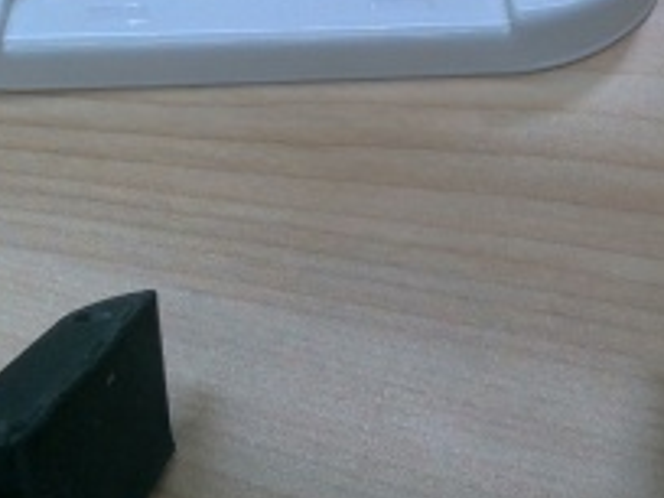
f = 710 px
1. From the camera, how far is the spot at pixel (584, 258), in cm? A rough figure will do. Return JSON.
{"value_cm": 11}
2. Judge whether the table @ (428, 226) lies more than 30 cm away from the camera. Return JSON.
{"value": false}
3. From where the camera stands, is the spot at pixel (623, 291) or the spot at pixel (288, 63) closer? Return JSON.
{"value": "spot at pixel (623, 291)"}
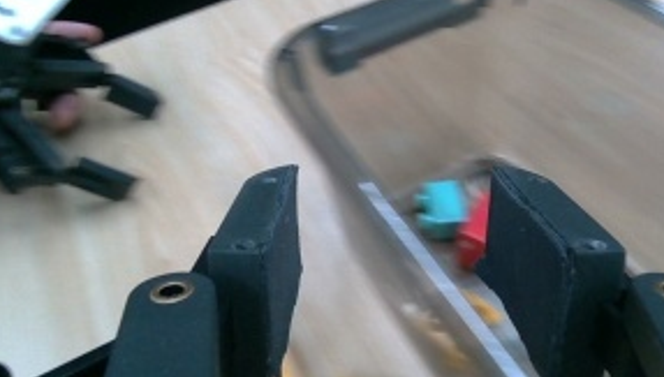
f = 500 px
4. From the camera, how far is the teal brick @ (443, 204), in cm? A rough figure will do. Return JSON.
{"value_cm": 29}
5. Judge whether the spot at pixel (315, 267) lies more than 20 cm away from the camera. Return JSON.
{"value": true}
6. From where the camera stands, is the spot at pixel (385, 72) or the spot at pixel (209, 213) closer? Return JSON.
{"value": "spot at pixel (385, 72)"}
